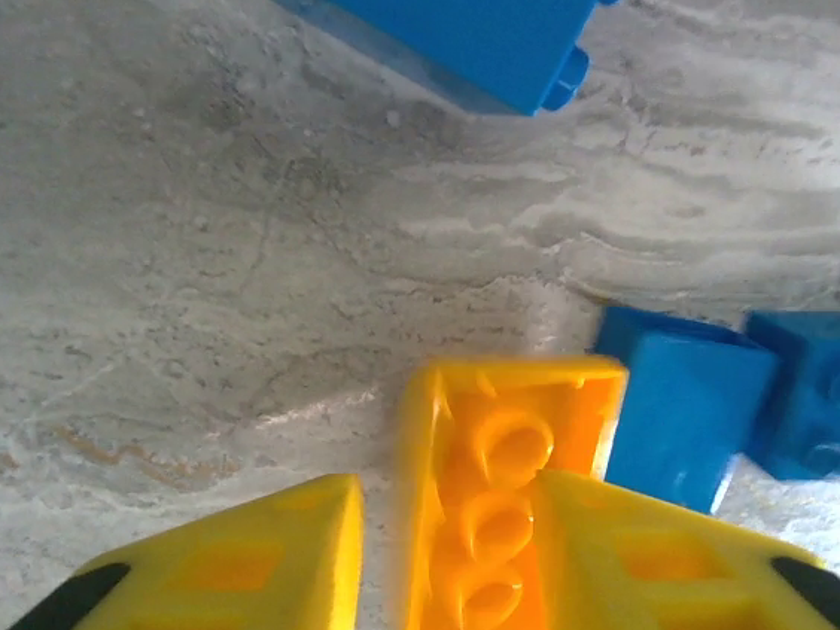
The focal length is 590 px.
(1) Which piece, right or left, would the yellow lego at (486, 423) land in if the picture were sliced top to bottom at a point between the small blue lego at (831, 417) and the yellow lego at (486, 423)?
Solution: left
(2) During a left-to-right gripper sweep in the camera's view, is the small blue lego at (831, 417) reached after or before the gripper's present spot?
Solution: after
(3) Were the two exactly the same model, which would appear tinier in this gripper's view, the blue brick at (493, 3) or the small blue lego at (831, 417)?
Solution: the small blue lego
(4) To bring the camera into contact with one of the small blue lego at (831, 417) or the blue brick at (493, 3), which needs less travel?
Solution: the blue brick
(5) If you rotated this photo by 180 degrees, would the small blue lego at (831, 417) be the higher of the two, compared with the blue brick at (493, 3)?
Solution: yes
